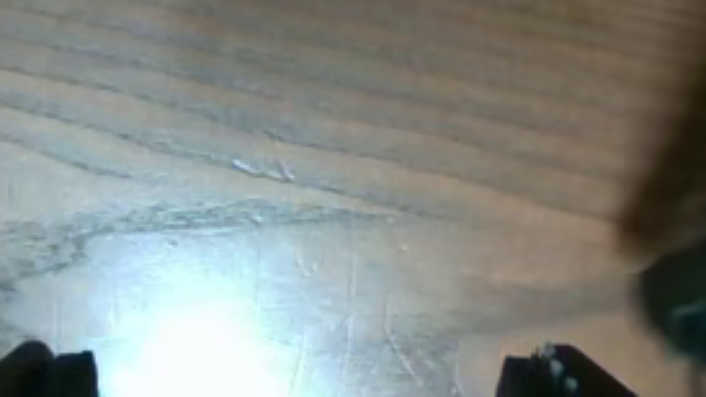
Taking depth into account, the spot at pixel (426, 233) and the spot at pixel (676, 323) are 6.0 cm apart.
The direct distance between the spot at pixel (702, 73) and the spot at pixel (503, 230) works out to 6.4 cm.
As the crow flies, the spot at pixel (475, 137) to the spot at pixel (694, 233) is 6.6 cm.
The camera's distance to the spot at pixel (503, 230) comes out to 21.8 cm.
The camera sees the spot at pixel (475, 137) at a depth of 21.0 cm.
